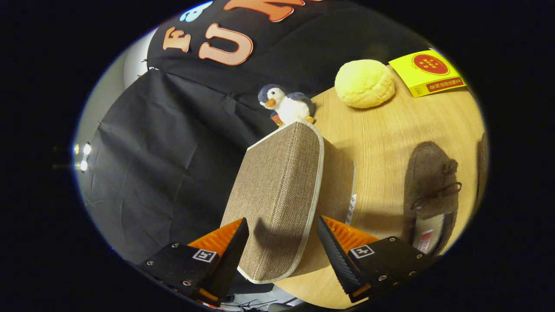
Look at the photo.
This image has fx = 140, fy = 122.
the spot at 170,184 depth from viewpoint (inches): 26
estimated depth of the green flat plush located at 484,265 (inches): No green flat plush in view.
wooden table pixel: 381,143
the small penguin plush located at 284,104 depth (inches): 18
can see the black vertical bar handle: No.
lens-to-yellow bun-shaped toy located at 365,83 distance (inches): 9
